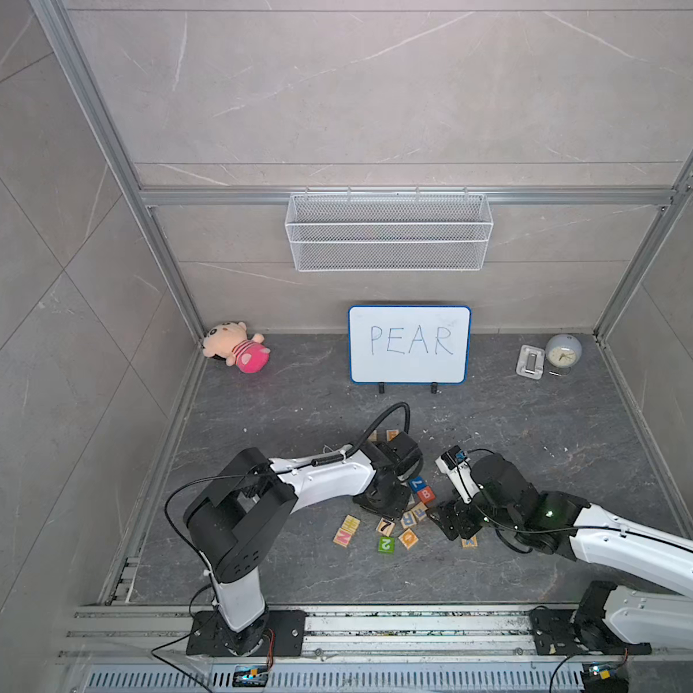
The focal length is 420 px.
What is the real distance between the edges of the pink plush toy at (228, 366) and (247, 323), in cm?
14.2
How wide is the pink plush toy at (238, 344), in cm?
19.0
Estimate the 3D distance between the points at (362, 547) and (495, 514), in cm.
31.5
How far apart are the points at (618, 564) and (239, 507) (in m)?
0.479
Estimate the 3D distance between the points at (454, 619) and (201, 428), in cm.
70.9
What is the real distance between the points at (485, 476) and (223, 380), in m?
0.775
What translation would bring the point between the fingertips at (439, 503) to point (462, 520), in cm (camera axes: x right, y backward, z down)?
2.5, 10.3, -0.4
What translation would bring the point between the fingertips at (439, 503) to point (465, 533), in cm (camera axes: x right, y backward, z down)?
3.1, 10.4, 1.8
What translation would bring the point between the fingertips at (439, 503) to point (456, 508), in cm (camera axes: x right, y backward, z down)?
1.5, 10.6, -2.5
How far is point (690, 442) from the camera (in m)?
0.960
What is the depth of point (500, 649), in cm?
74.5
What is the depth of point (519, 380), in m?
1.131
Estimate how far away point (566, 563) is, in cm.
83.4
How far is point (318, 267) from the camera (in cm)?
97.0
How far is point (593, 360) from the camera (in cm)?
117.6
